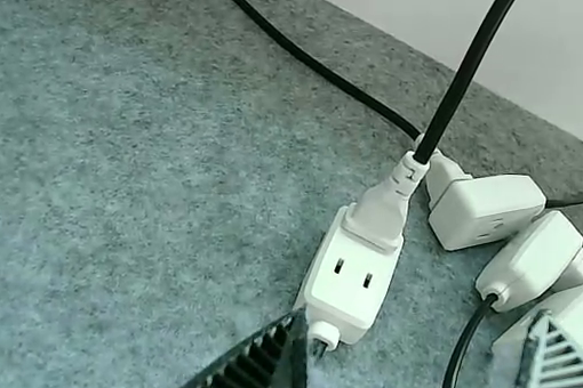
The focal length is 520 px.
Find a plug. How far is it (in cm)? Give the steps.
Location: (533, 261)
Edges: (509, 242), (552, 285)
Span in the image = √((552 − 509)² + (285 − 242)²) = 61 px
True span ≈ 2.5 cm
Distance from the camera = focal length × true span ÷ span in the image = 520 × 2.5 ÷ 61 = 21.3 cm
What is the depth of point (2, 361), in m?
0.154
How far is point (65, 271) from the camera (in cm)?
17.5
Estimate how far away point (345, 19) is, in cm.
31.3
